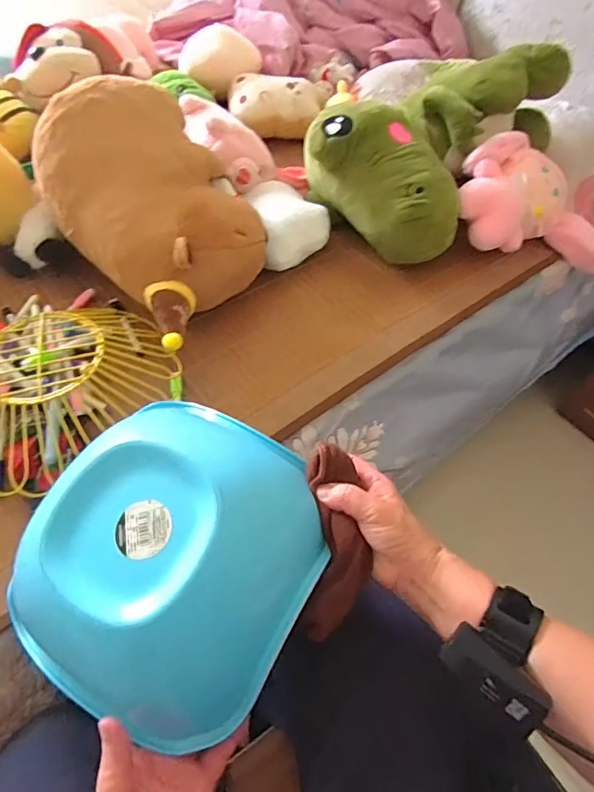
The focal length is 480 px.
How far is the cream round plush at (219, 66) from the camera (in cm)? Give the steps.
Endpoints: (200, 29), (259, 73)
Real size: about 14.7 cm
Size in the image = sqrt((259 - 200)^2 + (73 - 29)^2) = 74 px
Depth = focal length * real size / size in the image = 480 * 14.7 / 74 = 95.4 cm
